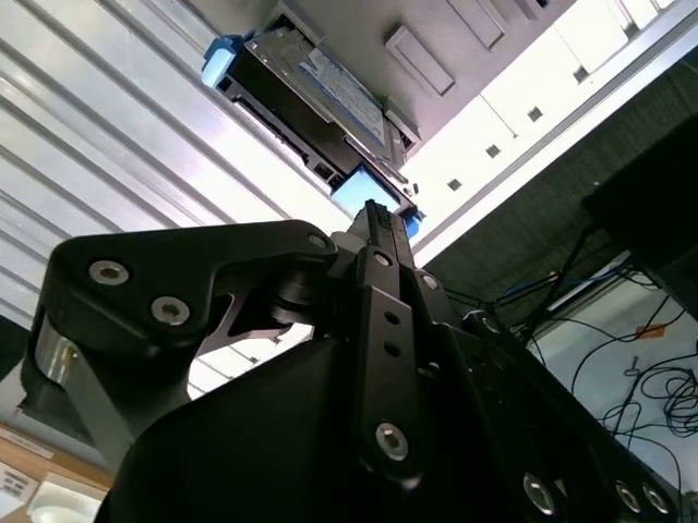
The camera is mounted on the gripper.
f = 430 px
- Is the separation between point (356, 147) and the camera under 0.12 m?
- Nope
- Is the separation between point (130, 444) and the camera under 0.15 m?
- Yep
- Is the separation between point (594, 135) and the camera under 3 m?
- Yep
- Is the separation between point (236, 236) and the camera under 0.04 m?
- Nope
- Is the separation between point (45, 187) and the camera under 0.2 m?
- Nope
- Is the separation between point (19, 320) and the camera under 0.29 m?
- Nope
